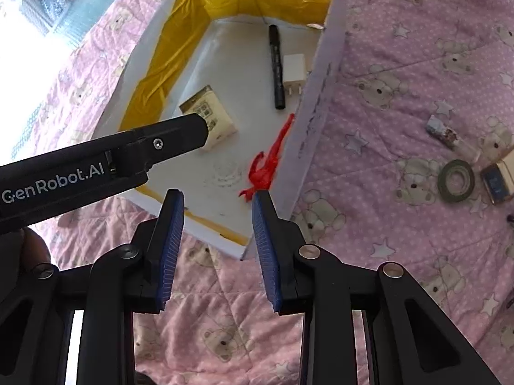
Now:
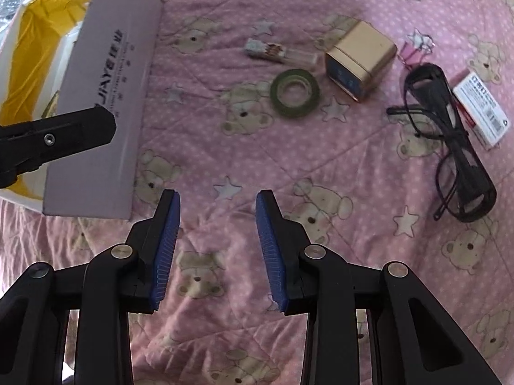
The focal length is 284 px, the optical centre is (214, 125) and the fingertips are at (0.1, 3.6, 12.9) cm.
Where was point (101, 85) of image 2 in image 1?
[310, 122]
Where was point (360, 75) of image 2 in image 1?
[511, 190]
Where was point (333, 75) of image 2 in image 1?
[486, 177]
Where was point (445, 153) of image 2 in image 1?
out of view
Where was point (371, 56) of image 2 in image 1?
out of view
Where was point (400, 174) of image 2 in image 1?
[498, 268]
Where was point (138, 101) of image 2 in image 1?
[317, 137]
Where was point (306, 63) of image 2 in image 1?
[470, 158]
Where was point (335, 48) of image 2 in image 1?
[502, 161]
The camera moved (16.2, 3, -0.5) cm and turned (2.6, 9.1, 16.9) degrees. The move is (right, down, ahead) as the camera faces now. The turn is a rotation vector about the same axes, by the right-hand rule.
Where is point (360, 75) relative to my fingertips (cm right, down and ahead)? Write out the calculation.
In image 1: (511, 190)
Lens distortion: too large to triangulate
Estimated depth ≈ 20.8 cm
Right of the camera ≈ 11.9 cm
Down from the camera ≈ -4.1 cm
From the fingertips = (right, down, depth) − fingertips = (11.9, -4.1, 20.8) − (0.1, 3.6, 12.9) = (11.8, -7.7, 7.9) cm
Would the fingertips close on that exact spot? no
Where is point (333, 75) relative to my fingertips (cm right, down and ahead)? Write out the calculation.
In image 1: (486, 177)
Lens distortion: too large to triangulate
Estimated depth ≈ 25.4 cm
Right of the camera ≈ 11.4 cm
Down from the camera ≈ -4.8 cm
From the fingertips = (right, down, depth) − fingertips = (11.4, -4.8, 25.4) − (0.1, 3.6, 12.9) = (11.3, -8.4, 12.5) cm
Would the fingertips close on that exact spot? no
